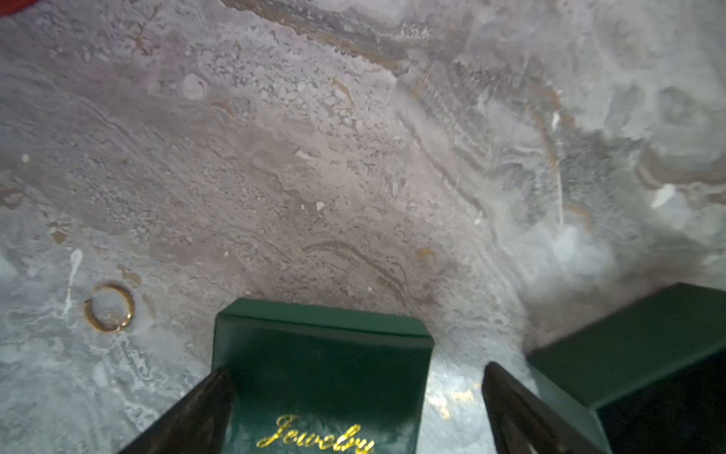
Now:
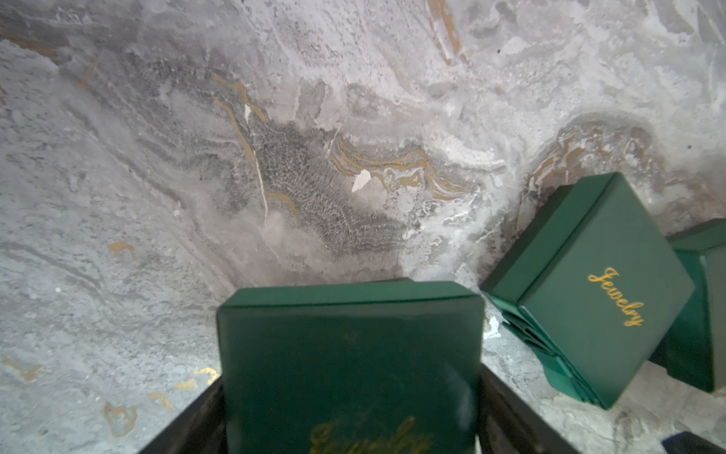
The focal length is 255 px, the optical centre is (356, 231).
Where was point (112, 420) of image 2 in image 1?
hidden
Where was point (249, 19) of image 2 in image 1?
[570, 23]
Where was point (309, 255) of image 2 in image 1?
[598, 275]
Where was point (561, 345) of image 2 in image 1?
out of view
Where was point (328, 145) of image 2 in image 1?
[633, 155]
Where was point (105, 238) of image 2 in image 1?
[414, 243]
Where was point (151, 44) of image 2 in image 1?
[476, 54]
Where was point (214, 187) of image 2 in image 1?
[515, 197]
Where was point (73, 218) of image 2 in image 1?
[391, 221]
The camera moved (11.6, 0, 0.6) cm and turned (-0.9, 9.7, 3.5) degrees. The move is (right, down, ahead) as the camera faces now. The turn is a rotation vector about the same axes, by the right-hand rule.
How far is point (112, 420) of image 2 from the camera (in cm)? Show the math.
Match in image 1: hidden, so can't triangulate
Estimated depth ≈ 11.7 cm
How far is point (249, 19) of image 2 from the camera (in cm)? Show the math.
Match in image 1: (570, 23)
Lens distortion: small, but non-square pixels can throw off triangulation
Estimated depth ≈ 11.6 cm
